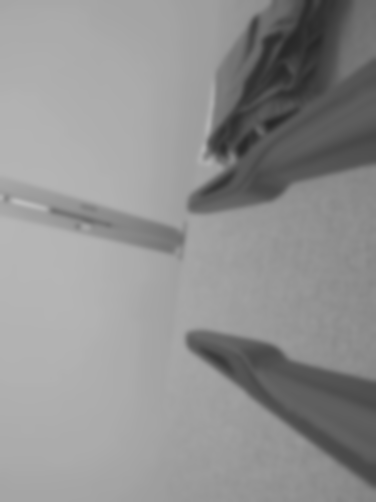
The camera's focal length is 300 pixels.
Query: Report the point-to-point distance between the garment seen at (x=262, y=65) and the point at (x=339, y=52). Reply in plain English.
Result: Looks like 7.4cm.
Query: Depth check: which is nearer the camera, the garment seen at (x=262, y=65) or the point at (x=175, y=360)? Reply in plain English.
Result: That's the garment seen at (x=262, y=65).
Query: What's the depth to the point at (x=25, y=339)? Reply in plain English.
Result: Its depth is about 61.4cm.
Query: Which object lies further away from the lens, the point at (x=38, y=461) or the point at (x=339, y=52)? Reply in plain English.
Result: That's the point at (x=38, y=461).
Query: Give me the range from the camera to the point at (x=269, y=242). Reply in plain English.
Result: 29.7cm from the camera.
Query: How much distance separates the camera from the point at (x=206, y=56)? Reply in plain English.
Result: About 90.0cm from the camera.
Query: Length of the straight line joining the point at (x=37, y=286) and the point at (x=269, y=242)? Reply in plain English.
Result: I'd say 54.6cm.
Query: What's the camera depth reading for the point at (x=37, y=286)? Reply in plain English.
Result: Depth: 63.8cm.
